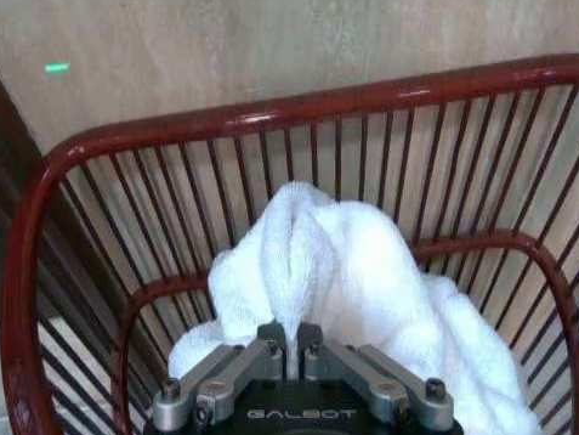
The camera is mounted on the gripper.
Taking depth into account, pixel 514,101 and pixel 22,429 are 35 cm apart.
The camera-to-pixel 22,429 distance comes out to 20 cm.
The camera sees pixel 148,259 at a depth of 36 cm.
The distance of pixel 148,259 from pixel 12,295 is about 13 cm.
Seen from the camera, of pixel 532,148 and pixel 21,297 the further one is pixel 532,148.
